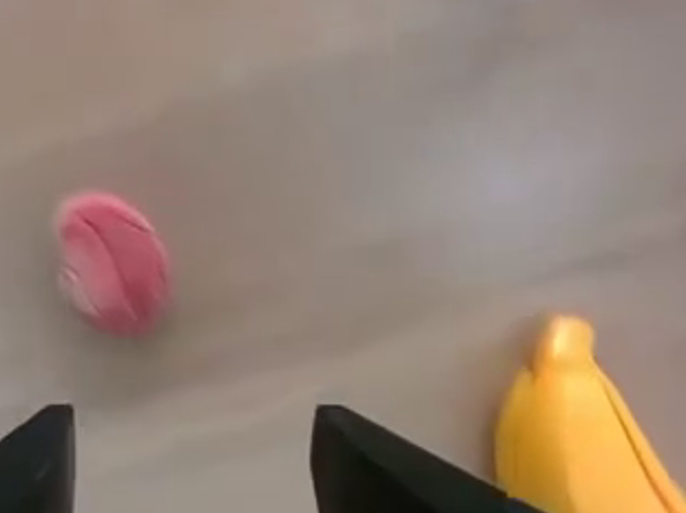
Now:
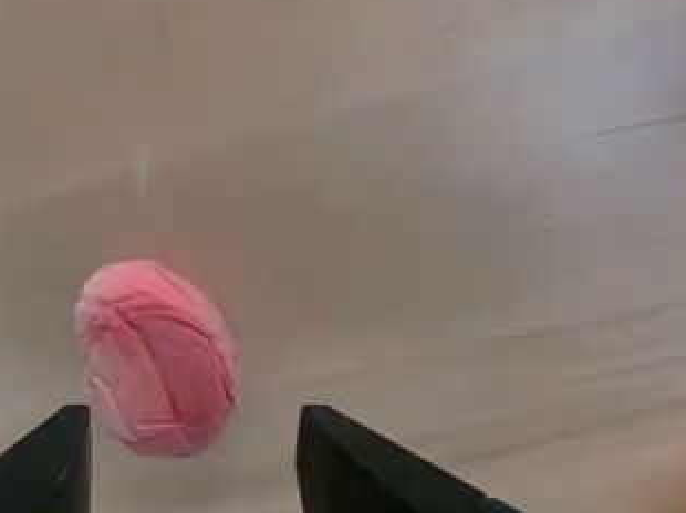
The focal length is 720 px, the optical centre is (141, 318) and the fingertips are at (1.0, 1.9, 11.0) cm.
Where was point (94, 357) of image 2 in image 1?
[66, 252]
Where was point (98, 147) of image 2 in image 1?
[63, 115]
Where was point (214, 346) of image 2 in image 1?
[153, 241]
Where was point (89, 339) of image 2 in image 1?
[63, 236]
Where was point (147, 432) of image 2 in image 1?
[105, 309]
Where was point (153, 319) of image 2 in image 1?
[110, 222]
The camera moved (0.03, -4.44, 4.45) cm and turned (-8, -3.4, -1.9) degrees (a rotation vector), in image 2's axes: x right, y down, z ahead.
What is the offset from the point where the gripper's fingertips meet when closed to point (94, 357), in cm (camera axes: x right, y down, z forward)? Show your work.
Same point in image 1: (66, 252)
Lens distortion: small
Corrected for the turn = (66, 252) rotated by (8, 3.4, 1.9) degrees = (112, 147)
Parallax in y = 147 - 357 = -210 px
Pixels from centre = 147 - 318 = -171 px
Depth = (focal length * move down - pixels from centre * move ahead) / parallax = (720 * (-4.44) - (-171) * 4.45) / (-210) = (-3196.8 - (-760.95)) / (-210) = -2435.85 / (-210) = 11.6 cm
Right of the camera = (x - centre x) * depth / focal length = (94 - 141) * 11.6 / 720 = -0.8 cm
Down from the camera = (y - centre y) * depth / focal length = (357 - 318) * 11.6 / 720 = 0.6 cm
Offset = (right, down, depth) - fingertips = (-0.8, 0.6, 11.6) - (1.0, 1.9, 11.0) = (-1.8, -1.3, 0.6) cm
Between the fingers? maybe
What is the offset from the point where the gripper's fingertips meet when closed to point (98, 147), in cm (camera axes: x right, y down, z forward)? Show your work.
Same point in image 1: (63, 115)
Lens distortion: small
Corrected for the turn = (63, 115) rotated by (8, 3.4, 1.9) degrees = (112, 1)
Parallax in y = 1 - 147 = -146 px
Pixels from centre = 1 - 318 = -317 px
Depth = (focal length * move down - pixels from centre * move ahead) / parallax = (720 * (-4.44) - (-317) * 4.45) / (-146) = (-3196.8 - (-1410.65)) / (-146) = -1786.15 / (-146) = 12.2 cm
Right of the camera = (x - centre x) * depth / focal length = (98 - 141) * 12.2 / 720 = -0.7 cm
Down from the camera = (y - centre y) * depth / focal length = (147 - 318) * 12.2 / 720 = -2.9 cm
Offset = (right, down, depth) - fingertips = (-0.7, -2.9, 12.2) - (1.0, 1.9, 11.0) = (-1.7, -4.8, 1.2) cm
Between the fingers? no
